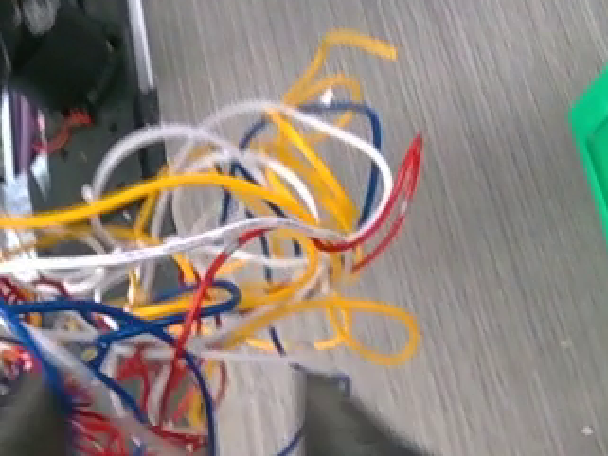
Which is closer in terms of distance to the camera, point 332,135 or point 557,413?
point 557,413

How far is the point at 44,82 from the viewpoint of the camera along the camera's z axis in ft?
1.505

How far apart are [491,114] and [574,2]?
0.186 ft

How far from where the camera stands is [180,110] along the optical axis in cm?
46.7

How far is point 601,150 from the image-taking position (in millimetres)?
314

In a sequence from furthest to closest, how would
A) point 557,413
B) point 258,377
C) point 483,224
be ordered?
point 258,377
point 483,224
point 557,413

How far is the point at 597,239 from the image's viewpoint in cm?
34.2

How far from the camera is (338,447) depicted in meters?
0.105

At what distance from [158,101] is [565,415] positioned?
0.920 feet

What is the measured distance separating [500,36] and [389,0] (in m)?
0.062

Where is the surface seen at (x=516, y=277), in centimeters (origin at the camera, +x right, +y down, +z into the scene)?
(8.6, 2.1, 35.3)

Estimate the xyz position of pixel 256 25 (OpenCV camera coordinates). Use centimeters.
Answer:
(-2.8, -11.0, 45.6)

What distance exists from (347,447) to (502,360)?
256 mm

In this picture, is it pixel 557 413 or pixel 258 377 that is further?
pixel 258 377

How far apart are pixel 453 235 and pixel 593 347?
75mm

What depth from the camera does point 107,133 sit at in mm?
478

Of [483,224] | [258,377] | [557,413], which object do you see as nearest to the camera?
[557,413]

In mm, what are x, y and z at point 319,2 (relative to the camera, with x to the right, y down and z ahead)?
(6, -116, 440)

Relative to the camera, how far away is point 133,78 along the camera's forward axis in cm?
48.4

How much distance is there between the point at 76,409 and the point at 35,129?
410 mm

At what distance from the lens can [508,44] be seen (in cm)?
38.3

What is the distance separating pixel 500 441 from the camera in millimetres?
337

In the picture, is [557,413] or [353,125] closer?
[557,413]
